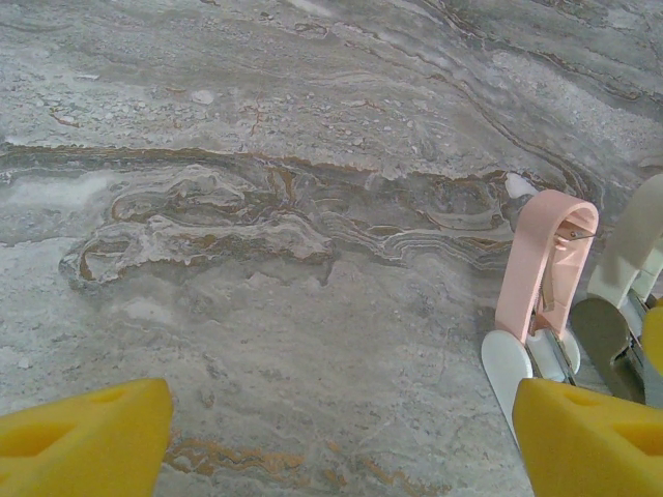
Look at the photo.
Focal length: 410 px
### What's the camera's distance to the pink stapler at (542, 271) (meters)?
0.14

### Could you work out the distance between the pink stapler at (542, 271) and the point at (490, 21) (meters)?
0.26

### Is the point at (490, 21) located more distant from the camera compared to the point at (535, 445)? Write 1 for yes and 0 for no.
1

### Which of the point at (371, 458) and the point at (595, 87) is at the greater distance from the camera?
point at (595, 87)

### Is the point at (73, 324) more in the foreground than the point at (605, 147)? Write 1 for yes and 0 for no.
1

### what is distance between the point at (371, 458) and the point at (535, 445)
I need it in meters.
0.07

### Give me the direct distance from the point at (605, 147) to the point at (73, 324). I need it in meters.
0.32

### Can you tell how far the point at (104, 480) is from the camera (meters)?
0.07

